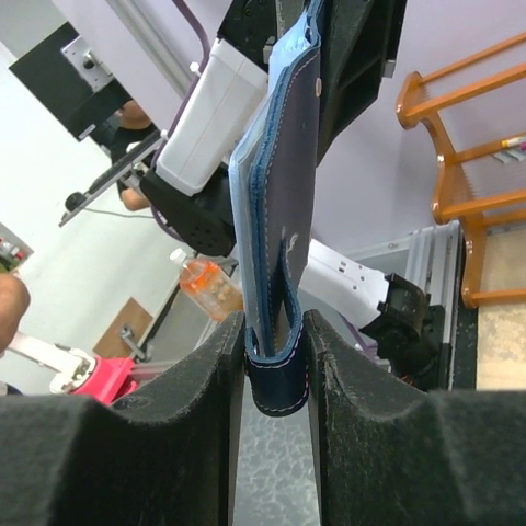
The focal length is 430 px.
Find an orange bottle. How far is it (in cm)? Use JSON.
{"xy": [205, 282], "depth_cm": 90.6}
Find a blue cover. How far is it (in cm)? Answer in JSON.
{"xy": [273, 159], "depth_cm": 12.0}
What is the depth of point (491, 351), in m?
0.577
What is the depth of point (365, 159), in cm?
74.6
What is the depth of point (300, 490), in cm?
59.2
